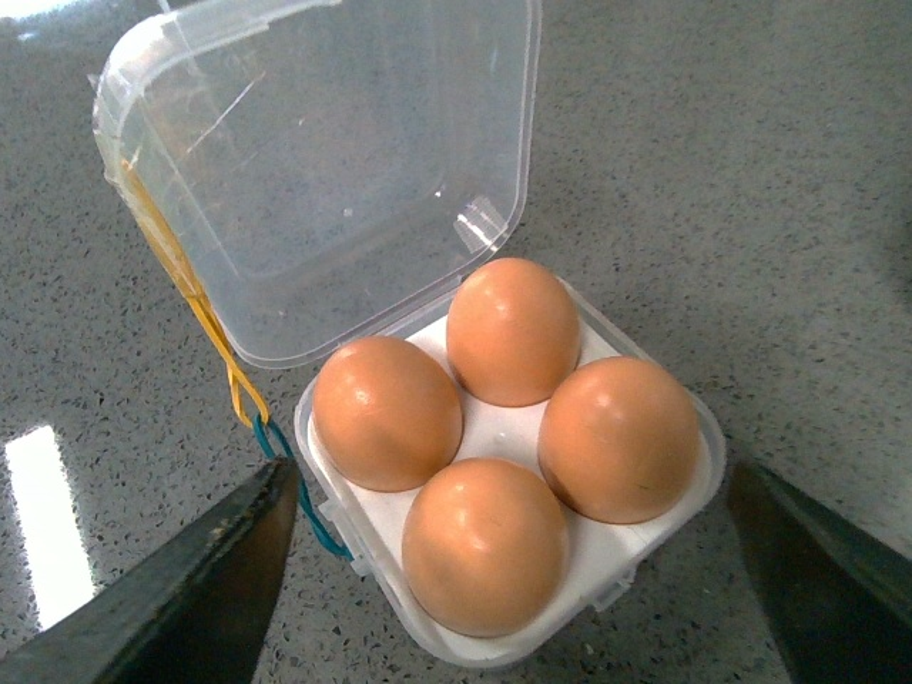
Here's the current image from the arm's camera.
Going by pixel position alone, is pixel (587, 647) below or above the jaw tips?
below
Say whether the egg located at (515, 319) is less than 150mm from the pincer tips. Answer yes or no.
yes
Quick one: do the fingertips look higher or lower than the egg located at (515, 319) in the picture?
lower
